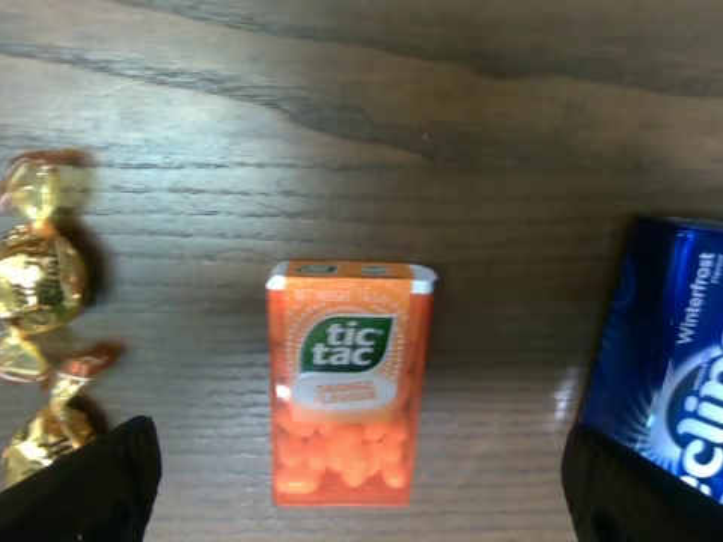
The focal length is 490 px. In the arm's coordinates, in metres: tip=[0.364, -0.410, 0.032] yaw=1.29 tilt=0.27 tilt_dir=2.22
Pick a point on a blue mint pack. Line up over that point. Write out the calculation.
Blue mint pack: pixel (720, 280)
Spot straight below the gripper: (342, 398)
Error right in the image ≈ 0.083 m
Error up in the image ≈ 0.030 m
Image right, in the arm's axes = (cos(yaw), sin(yaw)) = (cos(1.29), sin(1.29)) = (0.277, 0.961)
Image up, in the arm's axes = (-sin(yaw), cos(yaw)) = (-0.961, 0.277)
Move = error right × image right + error up × image up = 0.083 × (0.277, 0.961) + 0.030 × (-0.961, 0.277) = (-0.006, 0.088) m
Target = tip + move = (0.364, -0.410) + (-0.006, 0.088) = (0.358, -0.322) m
Distance to move = √((-0.006)² + 0.088²) = 0.088 m
Lined up to begin with (within 0.02 m)? 0.088 ≥ 0.02, so no
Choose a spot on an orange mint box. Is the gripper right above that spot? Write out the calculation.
Orange mint box: pixel (350, 307)
Spot straight below the gripper: (342, 398)
Error right in the image ≈ 0.002 m
Error up in the image ≈ 0.022 m
Image right, in the arm's axes = (cos(yaw), sin(yaw)) = (cos(1.29), sin(1.29)) = (0.277, 0.961)
Image up, in the arm's axes = (-sin(yaw), cos(yaw)) = (-0.961, 0.277)
Move = error right × image right + error up × image up = 0.002 × (0.277, 0.961) + 0.022 × (-0.961, 0.277) = (-0.021, 0.008) m
Target = tip + move = (0.364, -0.410) + (-0.021, 0.008) = (0.343, -0.402) m
Distance to move = √((-0.021)² + 0.008²) = 0.022 m
Lined up (within 0.02 m)? 0.022 ≥ 0.02, so no
